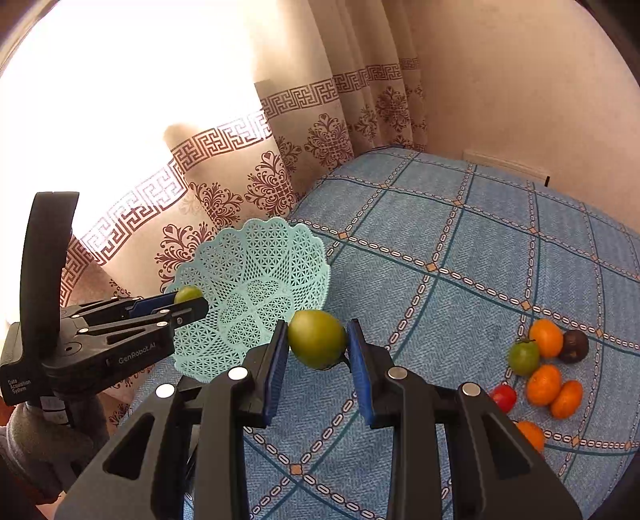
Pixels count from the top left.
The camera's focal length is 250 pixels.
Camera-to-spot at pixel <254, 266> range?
about 33 centimetres

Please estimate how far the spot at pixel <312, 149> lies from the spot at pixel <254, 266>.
about 32 centimetres

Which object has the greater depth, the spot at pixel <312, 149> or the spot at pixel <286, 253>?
the spot at pixel <312, 149>

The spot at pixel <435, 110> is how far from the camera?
about 79 centimetres

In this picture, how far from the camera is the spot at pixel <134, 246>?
about 26 centimetres

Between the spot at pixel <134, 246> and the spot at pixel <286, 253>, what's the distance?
about 21 centimetres

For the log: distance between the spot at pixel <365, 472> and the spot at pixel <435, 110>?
about 113 centimetres

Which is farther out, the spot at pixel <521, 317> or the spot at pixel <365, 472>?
the spot at pixel <521, 317>

